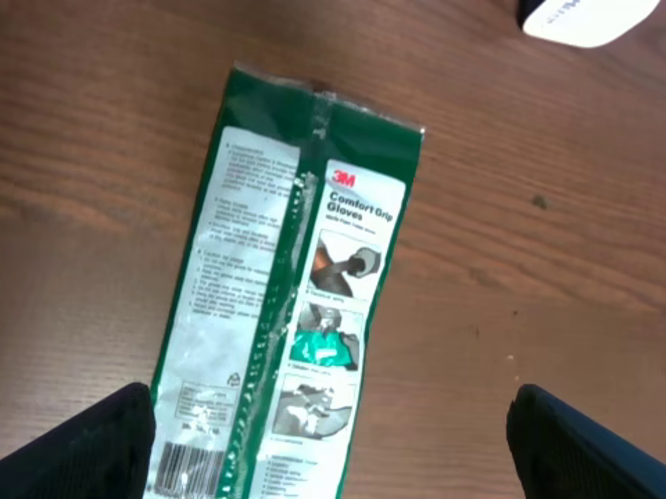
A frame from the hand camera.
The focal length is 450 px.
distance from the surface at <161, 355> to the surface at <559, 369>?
31.1 centimeters
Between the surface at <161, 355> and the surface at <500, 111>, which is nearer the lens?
the surface at <161, 355>
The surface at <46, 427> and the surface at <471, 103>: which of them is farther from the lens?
the surface at <471, 103>
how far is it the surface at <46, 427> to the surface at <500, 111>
37.8 centimeters
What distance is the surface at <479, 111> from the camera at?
35.0 centimeters
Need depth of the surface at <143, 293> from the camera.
27.3 centimeters
